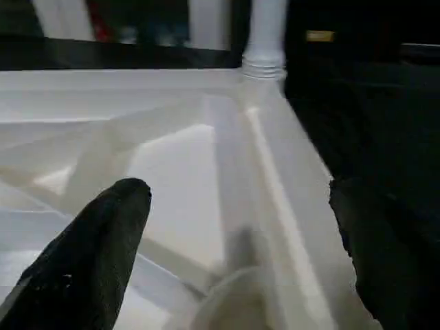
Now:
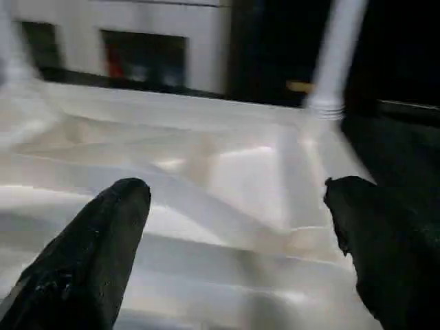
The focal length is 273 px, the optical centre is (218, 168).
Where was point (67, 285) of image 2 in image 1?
on the gripper
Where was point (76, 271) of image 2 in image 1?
on the gripper
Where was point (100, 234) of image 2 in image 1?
on the gripper
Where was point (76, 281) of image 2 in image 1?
on the gripper
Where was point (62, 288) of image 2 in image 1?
on the gripper
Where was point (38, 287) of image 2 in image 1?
on the gripper
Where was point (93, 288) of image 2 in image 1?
on the gripper
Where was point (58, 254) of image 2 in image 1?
on the gripper
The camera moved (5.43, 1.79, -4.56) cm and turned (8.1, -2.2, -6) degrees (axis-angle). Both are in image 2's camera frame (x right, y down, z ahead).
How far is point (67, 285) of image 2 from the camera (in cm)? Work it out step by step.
Same point in image 1: it moves with the camera, so can't triangulate
Estimated depth ≈ 5.3 cm
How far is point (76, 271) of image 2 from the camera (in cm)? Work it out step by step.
Same point in image 1: it moves with the camera, so can't triangulate
Estimated depth ≈ 5.4 cm
